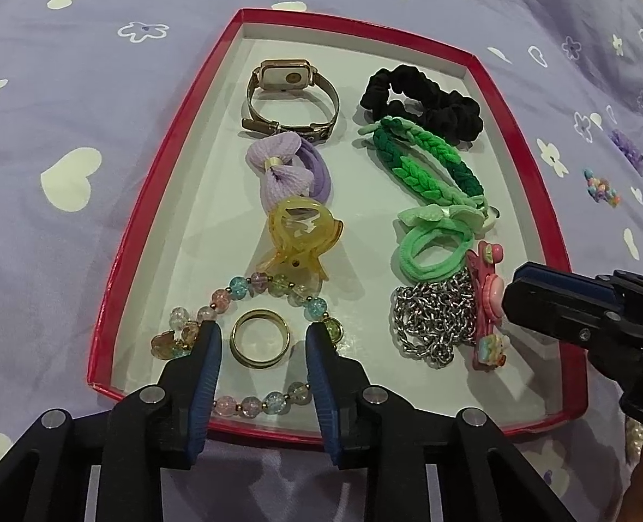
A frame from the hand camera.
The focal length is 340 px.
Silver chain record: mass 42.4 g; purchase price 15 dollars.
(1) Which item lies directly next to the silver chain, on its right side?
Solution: A pink hair clip.
(2) If you measured straight from the spot at pixel (405, 167) to the red-rimmed tray located at (148, 237) with a ruler, what would you get?
Solution: It's about 137 mm.
(3) Does the lilac bedspread located at (5, 193) or the black scrunchie located at (419, 101) sit farther from the camera?
Solution: It's the black scrunchie.
(4) I want to know how far the watch located at (289, 101) is from the camera.
Solution: Around 200 mm.
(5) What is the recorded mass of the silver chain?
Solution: The recorded mass of the silver chain is 42.4 g.
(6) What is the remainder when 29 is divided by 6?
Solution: The remainder is 5.
(7) How far does the camera sit from the red-rimmed tray located at (148, 237)?
Solution: It's about 127 mm away.
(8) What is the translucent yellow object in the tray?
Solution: It appears to be a plastic hair claw clip.
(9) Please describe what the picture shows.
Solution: The picture shows dark gripper jaws over a box of assorted jewellery and hair accessories, resting on a purple fabric patterned with hearts and flowers.
